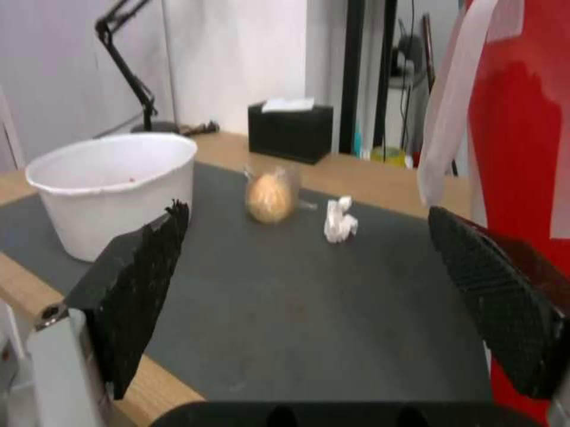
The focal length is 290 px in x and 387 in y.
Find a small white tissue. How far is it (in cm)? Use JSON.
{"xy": [341, 224], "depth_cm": 44.5}
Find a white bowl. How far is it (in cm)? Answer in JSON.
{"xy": [94, 190], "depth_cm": 33.8}
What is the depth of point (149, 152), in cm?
53.8
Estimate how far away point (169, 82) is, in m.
1.061
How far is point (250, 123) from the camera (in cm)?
80.2
